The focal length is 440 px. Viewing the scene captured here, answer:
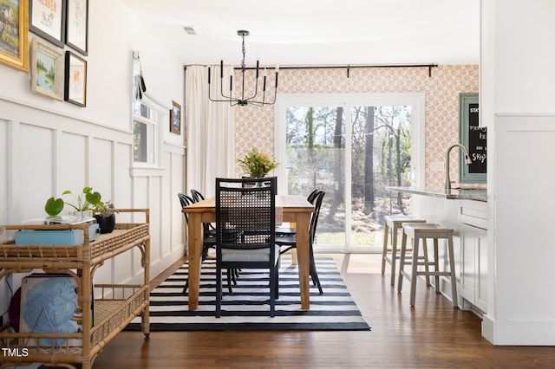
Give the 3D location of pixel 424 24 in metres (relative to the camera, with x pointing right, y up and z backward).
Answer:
(1.48, 1.61, -4.46)

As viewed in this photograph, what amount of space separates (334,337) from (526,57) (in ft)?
6.92

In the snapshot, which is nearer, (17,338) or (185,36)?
(17,338)

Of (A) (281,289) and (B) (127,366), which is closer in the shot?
(B) (127,366)

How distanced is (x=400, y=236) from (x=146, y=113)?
384cm

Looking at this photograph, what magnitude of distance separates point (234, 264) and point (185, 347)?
29.6 inches

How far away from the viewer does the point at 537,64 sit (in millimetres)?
2711

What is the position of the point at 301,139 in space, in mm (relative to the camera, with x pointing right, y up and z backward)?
(335, 627, -6223)

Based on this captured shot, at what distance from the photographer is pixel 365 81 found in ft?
20.0

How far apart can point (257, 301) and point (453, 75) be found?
4260mm

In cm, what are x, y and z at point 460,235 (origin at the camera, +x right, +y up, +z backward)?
(143, -40, -346)

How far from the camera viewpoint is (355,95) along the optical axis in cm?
610

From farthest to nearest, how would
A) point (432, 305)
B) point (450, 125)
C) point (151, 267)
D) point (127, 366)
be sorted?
1. point (450, 125)
2. point (151, 267)
3. point (432, 305)
4. point (127, 366)

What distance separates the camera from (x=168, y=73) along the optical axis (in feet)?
17.6

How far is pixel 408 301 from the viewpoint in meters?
3.69

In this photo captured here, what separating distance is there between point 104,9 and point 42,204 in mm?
1747

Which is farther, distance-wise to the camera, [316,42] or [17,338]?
[316,42]

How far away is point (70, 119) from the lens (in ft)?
9.32

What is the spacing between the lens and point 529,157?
107 inches

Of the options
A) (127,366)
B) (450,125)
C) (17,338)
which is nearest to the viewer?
(17,338)

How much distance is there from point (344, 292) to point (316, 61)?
10.6 feet

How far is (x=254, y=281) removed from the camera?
4.30 m

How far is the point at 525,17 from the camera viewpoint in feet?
8.84
